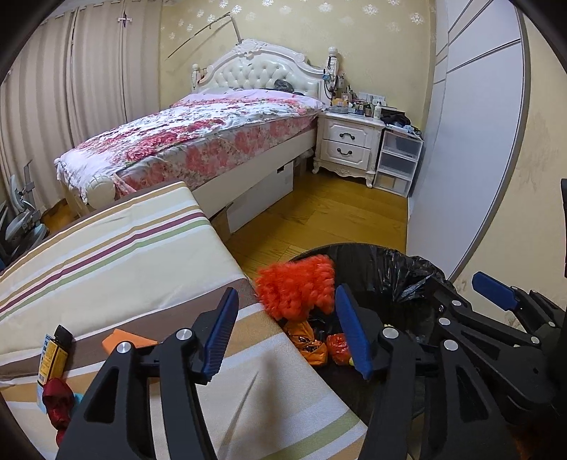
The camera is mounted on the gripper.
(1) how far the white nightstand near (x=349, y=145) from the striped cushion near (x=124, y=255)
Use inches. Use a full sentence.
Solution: distance from the white nightstand near (x=349, y=145) to the striped cushion near (x=124, y=255) is roughly 67.2in
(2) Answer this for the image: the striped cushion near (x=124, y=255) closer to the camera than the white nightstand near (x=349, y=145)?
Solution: yes
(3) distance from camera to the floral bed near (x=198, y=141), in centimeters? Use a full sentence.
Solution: The distance from the camera to the floral bed near (x=198, y=141) is 70.8cm.
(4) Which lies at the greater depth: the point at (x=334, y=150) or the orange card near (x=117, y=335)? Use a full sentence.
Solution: Measured from the camera, the farther of the point at (x=334, y=150) and the orange card near (x=117, y=335) is the point at (x=334, y=150).
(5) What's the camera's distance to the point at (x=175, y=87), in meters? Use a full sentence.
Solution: The camera is separated from the point at (x=175, y=87) by 2.355m.
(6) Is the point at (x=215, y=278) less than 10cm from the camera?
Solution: no
